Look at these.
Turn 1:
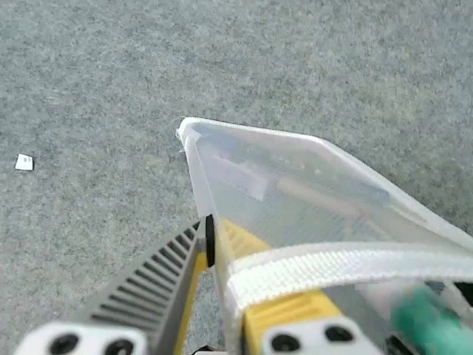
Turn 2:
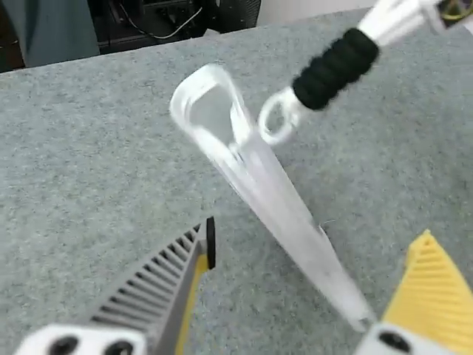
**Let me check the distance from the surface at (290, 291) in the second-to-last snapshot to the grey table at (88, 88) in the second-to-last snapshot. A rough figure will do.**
Looks like 271 mm.

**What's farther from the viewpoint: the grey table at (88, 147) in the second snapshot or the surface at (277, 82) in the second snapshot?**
Farther: the surface at (277, 82) in the second snapshot

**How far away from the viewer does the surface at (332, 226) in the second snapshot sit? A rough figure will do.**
About 375 mm from the camera.

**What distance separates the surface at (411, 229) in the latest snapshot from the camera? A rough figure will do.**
383 mm, roughly.

